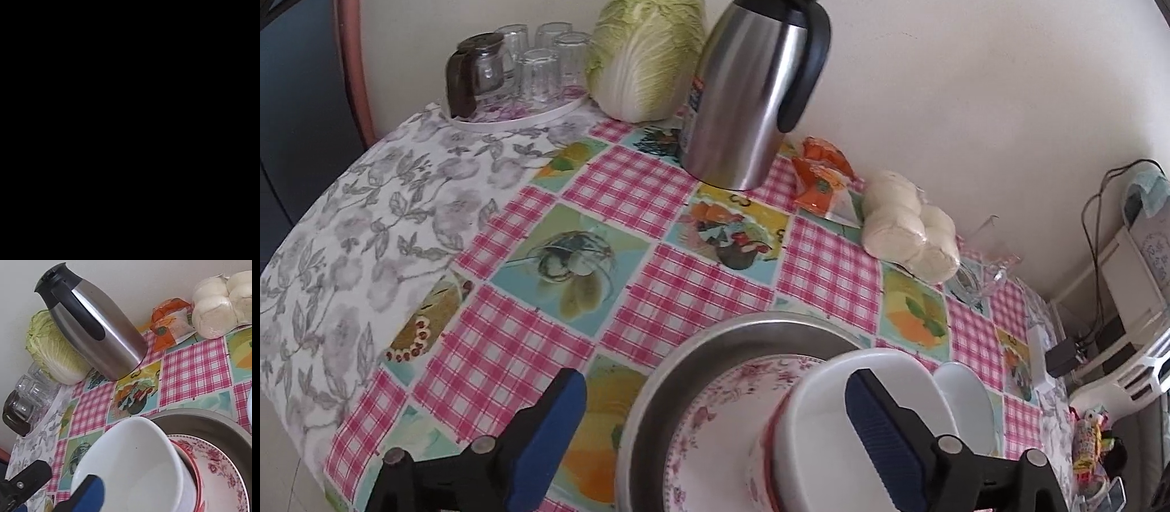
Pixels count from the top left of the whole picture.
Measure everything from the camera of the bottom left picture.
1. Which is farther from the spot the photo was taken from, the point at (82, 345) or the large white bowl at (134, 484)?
point at (82, 345)
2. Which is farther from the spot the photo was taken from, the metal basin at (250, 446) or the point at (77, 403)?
point at (77, 403)
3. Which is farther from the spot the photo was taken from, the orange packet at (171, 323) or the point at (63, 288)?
orange packet at (171, 323)
